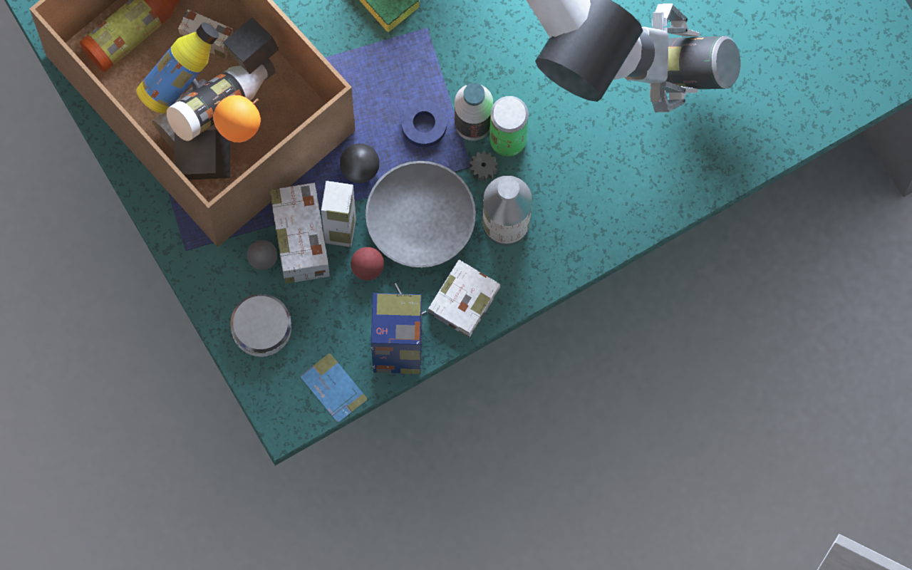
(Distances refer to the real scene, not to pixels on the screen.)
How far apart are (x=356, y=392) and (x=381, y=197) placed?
0.282 m

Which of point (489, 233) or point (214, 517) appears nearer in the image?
point (489, 233)

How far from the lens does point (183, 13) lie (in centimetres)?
543.1

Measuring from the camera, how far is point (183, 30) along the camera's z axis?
211.24 inches

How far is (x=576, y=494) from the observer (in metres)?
5.937

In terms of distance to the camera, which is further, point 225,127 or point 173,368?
point 173,368

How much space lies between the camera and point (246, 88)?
525.8cm

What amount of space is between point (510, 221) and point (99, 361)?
3.334ft

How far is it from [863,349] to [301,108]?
1.113 meters

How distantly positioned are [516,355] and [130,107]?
89.6 cm

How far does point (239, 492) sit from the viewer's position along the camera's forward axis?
5.936m

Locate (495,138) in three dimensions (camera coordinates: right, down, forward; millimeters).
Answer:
(56, -207, 5321)

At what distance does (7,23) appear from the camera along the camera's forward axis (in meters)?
6.115

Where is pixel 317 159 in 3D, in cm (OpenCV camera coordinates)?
(-19.8, -17.8, 536.9)

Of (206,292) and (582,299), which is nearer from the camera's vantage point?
(206,292)

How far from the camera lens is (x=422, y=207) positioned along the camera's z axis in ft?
17.597

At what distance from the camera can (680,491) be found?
593.8cm

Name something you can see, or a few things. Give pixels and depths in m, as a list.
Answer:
- box (299,233): 5.283 m
- bottle (209,95): 5.231 m
